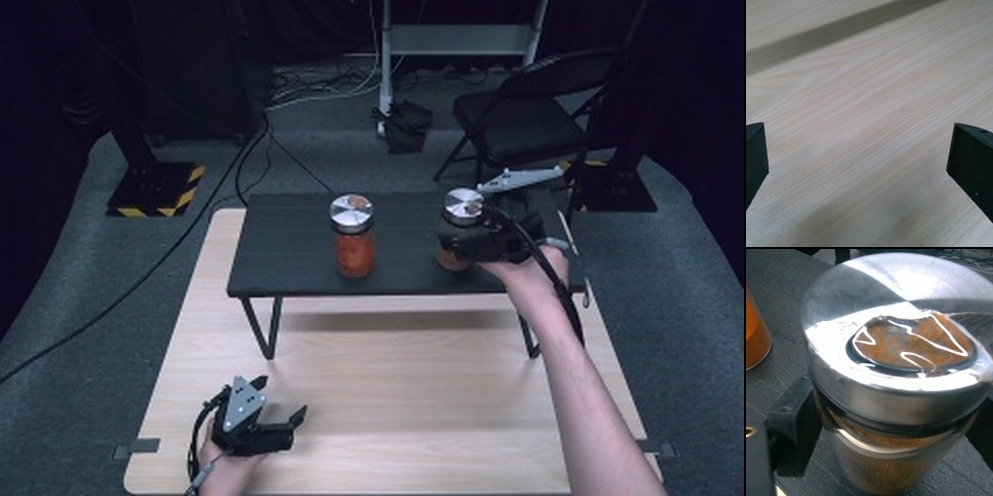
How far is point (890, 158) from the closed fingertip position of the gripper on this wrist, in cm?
4.1

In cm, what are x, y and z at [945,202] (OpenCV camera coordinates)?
(4.1, 4.3, 12.9)

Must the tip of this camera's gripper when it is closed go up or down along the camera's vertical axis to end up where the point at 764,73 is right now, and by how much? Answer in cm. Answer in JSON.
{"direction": "up", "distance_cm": 5.5}

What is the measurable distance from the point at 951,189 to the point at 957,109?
69 mm

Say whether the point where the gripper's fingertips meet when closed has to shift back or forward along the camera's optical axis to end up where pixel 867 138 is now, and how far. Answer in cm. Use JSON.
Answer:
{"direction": "forward", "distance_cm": 4.3}

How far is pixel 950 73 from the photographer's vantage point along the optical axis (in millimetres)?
213

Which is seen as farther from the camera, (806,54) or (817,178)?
(806,54)

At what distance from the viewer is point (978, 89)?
197 millimetres

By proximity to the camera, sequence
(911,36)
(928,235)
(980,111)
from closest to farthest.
(928,235), (980,111), (911,36)

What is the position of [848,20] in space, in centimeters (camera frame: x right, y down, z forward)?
(-2.8, -13.4, 28.8)

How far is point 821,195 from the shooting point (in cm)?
12.5

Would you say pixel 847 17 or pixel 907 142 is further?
pixel 847 17

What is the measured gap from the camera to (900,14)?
30.7 cm

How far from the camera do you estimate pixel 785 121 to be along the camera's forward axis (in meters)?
0.161

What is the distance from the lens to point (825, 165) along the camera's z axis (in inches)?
5.49

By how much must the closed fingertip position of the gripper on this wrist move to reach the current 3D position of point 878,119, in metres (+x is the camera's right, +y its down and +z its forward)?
(0.012, -0.010, 0.055)

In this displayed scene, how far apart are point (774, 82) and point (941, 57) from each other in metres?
0.163

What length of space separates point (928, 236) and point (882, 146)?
2.31 inches

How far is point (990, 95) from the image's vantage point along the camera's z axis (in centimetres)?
19.3

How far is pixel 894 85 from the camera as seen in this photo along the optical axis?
0.198 meters

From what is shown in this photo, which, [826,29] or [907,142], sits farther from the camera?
[826,29]

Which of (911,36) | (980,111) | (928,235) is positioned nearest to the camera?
(928,235)

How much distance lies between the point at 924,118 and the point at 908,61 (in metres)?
0.080

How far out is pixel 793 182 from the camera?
129 mm

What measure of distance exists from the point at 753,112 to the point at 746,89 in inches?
1.35

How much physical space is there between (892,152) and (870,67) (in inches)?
3.89

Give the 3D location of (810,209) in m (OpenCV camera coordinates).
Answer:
(-0.033, 0.047, 0.119)
